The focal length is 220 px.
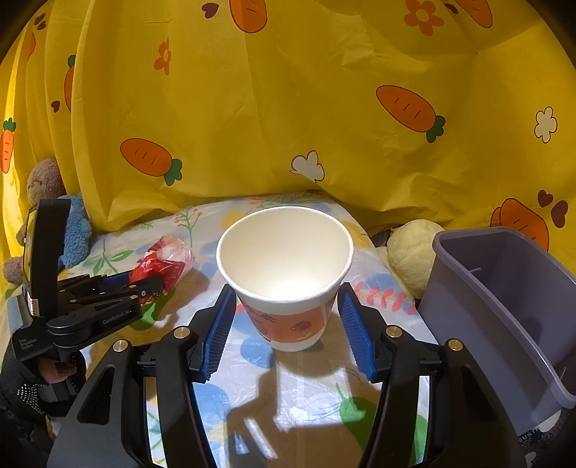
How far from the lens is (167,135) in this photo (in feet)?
1.240

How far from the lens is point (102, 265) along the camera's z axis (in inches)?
12.48

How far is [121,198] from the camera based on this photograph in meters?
0.387

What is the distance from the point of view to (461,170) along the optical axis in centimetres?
36.4

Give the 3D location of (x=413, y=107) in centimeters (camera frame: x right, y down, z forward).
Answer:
(25.0, -25.1, 33.1)

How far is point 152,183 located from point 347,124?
43.5 cm

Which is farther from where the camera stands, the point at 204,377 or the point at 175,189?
the point at 175,189

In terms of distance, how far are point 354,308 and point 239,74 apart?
1.058 feet

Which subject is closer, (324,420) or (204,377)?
(204,377)

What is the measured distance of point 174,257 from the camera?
0.217 m

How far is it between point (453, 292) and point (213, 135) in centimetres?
39.0

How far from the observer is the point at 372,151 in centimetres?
39.1

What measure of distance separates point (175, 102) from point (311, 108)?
0.252 metres

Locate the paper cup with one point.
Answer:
(288, 274)

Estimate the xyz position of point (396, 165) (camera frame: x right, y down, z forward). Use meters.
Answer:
(0.228, -0.145, 0.405)

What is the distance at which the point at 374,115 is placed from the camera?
361 millimetres

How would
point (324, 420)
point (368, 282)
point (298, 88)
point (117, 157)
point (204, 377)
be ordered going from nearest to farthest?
1. point (204, 377)
2. point (324, 420)
3. point (368, 282)
4. point (298, 88)
5. point (117, 157)

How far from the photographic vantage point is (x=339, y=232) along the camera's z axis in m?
0.110
